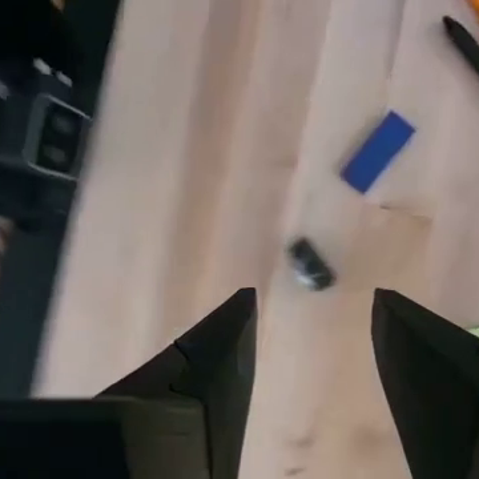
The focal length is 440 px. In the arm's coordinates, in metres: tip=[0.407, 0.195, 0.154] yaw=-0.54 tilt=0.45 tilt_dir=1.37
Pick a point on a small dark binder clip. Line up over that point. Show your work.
Small dark binder clip: at (310, 264)
Spot straight below the gripper: (340, 284)
Gap right in the image ≈ -0.018 m
Gap up in the image ≈ 0.013 m
Image right, in the arm's axes = (cos(yaw), sin(yaw)) = (cos(-0.54), sin(-0.54)) = (0.858, -0.514)
Image up, in the arm's axes = (-sin(yaw), cos(yaw)) = (0.514, 0.858)
Move = gap right · image right + gap up · image up = -0.018 · (0.858, -0.514) + 0.013 · (0.514, 0.858) = (-0.009, 0.020) m
New position = tip + move = (0.407, 0.195) + (-0.009, 0.020) = (0.398, 0.215) m
Length of the move = √((-0.009)² + 0.020²) = 0.022 m
Lined up to begin with (within 0.02 m)? 0.022 ≥ 0.02, so no
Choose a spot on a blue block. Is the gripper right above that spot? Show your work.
Blue block: at (375, 151)
Spot straight below the gripper: (340, 284)
Gap right in the image ≈ 0.022 m
Gap up in the image ≈ 0.081 m
Image right, in the arm's axes = (cos(yaw), sin(yaw)) = (cos(-0.54), sin(-0.54)) = (0.858, -0.514)
Image up, in the arm's axes = (-sin(yaw), cos(yaw)) = (0.514, 0.858)
Move = gap right · image right + gap up · image up = 0.022 · (0.858, -0.514) + 0.081 · (0.514, 0.858) = (0.061, 0.058) m
New position = tip + move = (0.407, 0.195) + (0.061, 0.058) = (0.468, 0.253) m
Length of the move = √(0.061² + 0.058²) = 0.084 m
Lined up (within 0.02 m)? 0.084 ≥ 0.02, so no
